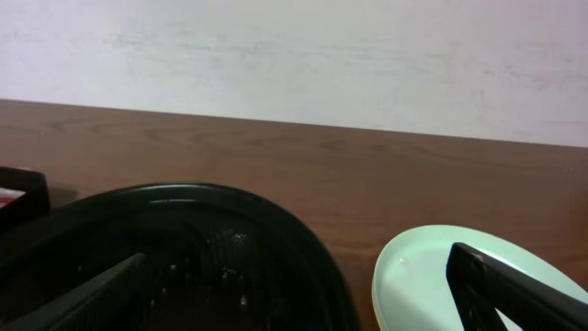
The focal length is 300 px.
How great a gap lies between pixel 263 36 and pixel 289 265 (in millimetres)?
410

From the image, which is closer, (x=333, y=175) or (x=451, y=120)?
(x=333, y=175)

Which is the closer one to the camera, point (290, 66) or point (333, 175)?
point (333, 175)

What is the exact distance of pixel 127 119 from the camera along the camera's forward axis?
0.59 meters

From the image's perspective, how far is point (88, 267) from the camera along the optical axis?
0.29m

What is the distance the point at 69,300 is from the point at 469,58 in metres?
0.63

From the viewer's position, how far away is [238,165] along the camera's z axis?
46.8 cm

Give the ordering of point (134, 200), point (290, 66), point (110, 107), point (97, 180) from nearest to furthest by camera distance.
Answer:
1. point (134, 200)
2. point (97, 180)
3. point (290, 66)
4. point (110, 107)

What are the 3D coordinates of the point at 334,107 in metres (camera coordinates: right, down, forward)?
(0.086, -0.113, 0.593)

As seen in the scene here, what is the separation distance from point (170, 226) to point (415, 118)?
1.605ft

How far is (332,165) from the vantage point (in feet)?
1.58

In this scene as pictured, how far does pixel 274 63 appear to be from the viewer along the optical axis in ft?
1.83

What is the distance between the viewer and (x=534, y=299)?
6.2cm

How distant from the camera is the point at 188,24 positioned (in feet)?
1.77

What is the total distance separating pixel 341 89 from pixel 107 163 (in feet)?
1.39

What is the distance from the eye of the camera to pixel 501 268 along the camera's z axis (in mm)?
74

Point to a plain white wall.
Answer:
(294, 55)

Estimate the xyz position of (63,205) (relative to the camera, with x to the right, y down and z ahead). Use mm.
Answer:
(-259, 47, 337)
